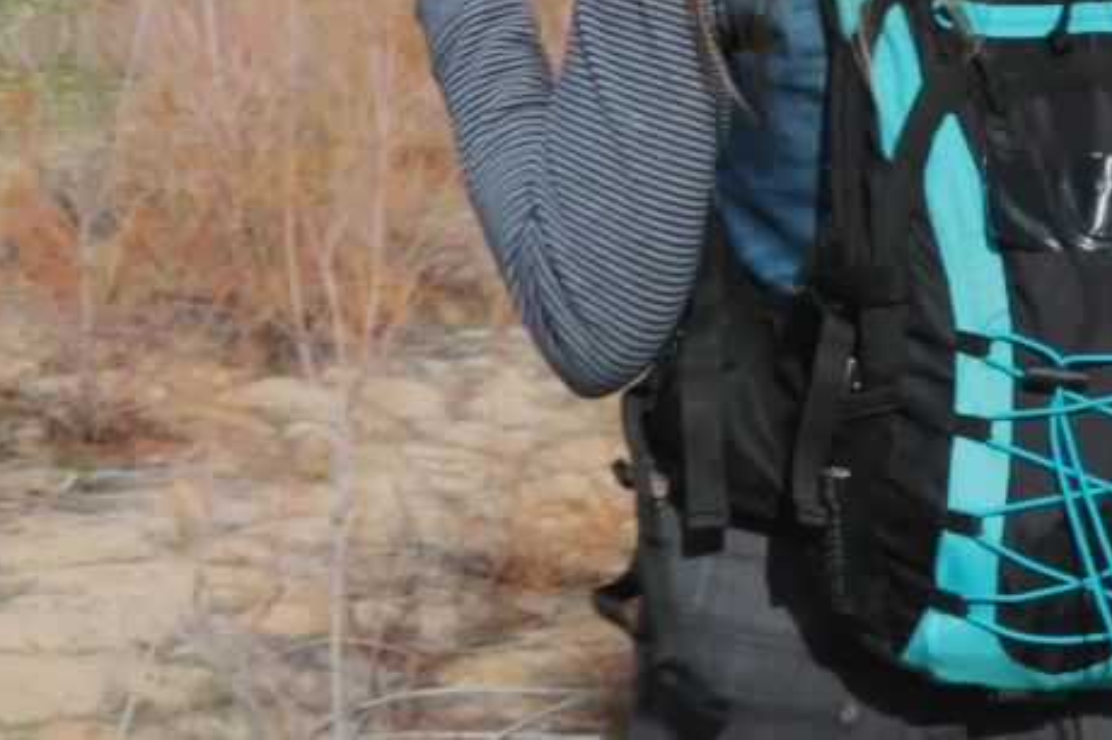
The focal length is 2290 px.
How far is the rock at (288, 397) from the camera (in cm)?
482.0
